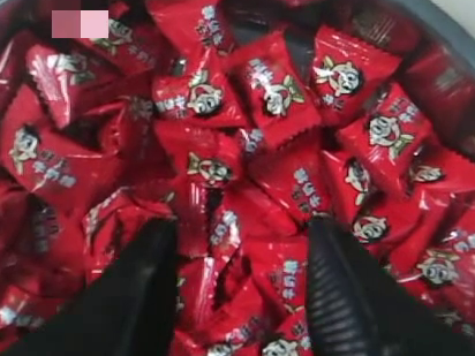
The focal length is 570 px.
Question: how far is the red candy wrapper at pixel [349, 67] away from the gripper tips
(Unit: cm) Round it. Tell me briefly.
Answer: 10 cm.

